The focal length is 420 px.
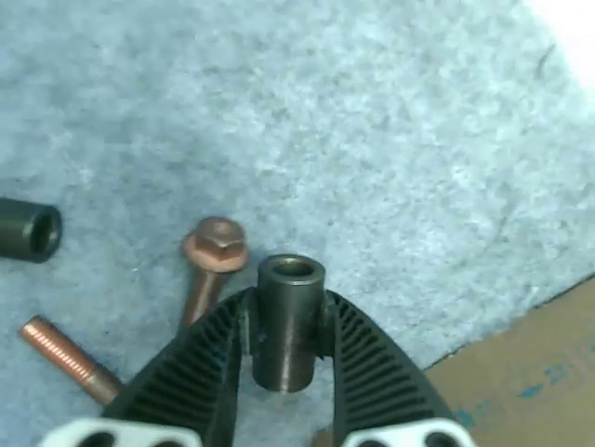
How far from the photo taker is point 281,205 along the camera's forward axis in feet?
0.426

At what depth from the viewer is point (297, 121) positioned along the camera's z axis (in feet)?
0.395

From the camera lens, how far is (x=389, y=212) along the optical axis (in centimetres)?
13.0

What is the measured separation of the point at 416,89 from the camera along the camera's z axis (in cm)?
11.7

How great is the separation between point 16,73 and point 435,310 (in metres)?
0.146

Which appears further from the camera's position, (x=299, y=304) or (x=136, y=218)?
(x=136, y=218)

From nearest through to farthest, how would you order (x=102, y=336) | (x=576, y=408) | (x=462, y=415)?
1. (x=576, y=408)
2. (x=462, y=415)
3. (x=102, y=336)

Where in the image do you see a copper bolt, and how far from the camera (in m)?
(212, 253), 0.120 m

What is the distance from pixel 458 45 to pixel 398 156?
0.033 meters

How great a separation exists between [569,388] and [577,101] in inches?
3.12

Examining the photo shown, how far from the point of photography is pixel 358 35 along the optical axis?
11.2cm

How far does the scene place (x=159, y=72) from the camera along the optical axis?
4.56 inches

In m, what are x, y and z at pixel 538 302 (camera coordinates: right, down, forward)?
(0.078, 0.026, 0.142)

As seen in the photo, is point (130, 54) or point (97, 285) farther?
point (97, 285)

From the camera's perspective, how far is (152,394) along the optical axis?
0.082 metres

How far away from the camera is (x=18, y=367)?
155 mm

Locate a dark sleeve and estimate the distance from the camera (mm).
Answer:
(291, 326), 111 mm

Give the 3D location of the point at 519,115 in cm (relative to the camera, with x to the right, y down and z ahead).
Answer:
(6.0, -3.1, 11.9)
